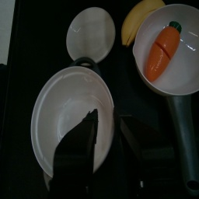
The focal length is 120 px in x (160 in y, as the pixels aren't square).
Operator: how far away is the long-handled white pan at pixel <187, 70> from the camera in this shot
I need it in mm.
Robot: 193
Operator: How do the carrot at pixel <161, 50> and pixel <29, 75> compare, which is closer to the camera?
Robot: carrot at pixel <161, 50>
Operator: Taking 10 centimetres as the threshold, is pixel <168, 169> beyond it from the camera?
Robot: No.
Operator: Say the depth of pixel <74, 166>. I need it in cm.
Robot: 7.0
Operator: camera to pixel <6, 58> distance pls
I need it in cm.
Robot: 29.1
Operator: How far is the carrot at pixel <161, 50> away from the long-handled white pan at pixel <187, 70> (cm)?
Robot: 5.0
